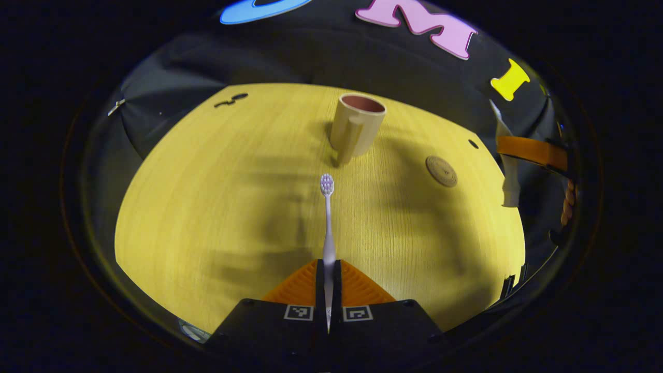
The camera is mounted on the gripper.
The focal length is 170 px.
The surface at (385, 142) and the toothbrush @ (329, 249) are 283 millimeters apart.
The surface at (218, 115) and the surface at (320, 112) are 267 millimeters apart.
The surface at (310, 289) and the surface at (375, 75) are 587 millimeters apart.
The surface at (301, 216) and the surface at (367, 275) are 118 millimeters apart.
The image puts the surface at (367, 275) at a depth of 173 millimeters.
The distance between the lens and the toothbrush @ (329, 249) is 137 millimeters.
In this photo, of the surface at (301, 216) and the surface at (385, 142), the more distant one is the surface at (385, 142).
Looking at the surface at (218, 115) and the surface at (375, 75), the camera sits closer to the surface at (218, 115).
